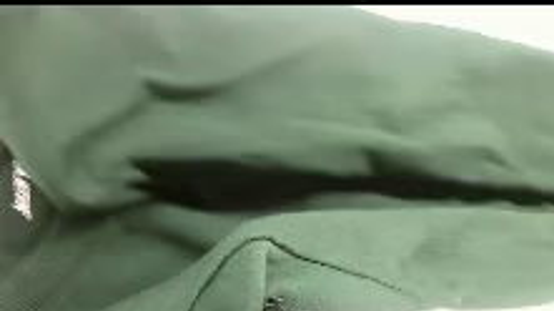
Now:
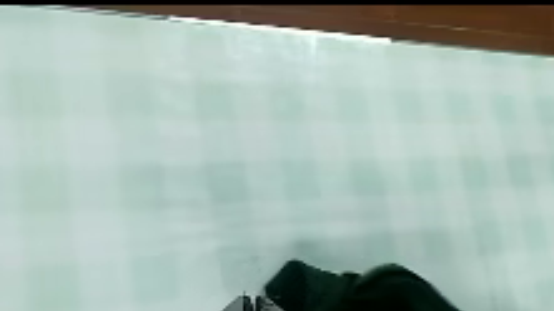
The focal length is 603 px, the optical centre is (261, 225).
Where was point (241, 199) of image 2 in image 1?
out of view
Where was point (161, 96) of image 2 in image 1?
out of view
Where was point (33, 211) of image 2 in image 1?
out of view
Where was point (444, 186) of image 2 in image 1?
out of view
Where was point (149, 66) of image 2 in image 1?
out of view
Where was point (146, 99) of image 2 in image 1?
out of view
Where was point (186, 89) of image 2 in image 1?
out of view
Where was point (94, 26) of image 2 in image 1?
out of view
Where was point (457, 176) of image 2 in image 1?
out of view
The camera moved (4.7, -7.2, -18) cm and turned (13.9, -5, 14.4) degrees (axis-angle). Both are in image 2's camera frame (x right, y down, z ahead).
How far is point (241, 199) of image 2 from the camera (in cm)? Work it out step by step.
In image 1: out of view, so can't triangulate
Estimated depth ≈ 53.1 cm
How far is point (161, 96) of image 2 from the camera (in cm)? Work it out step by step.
In image 1: out of view, so can't triangulate
Estimated depth ≈ 51.6 cm
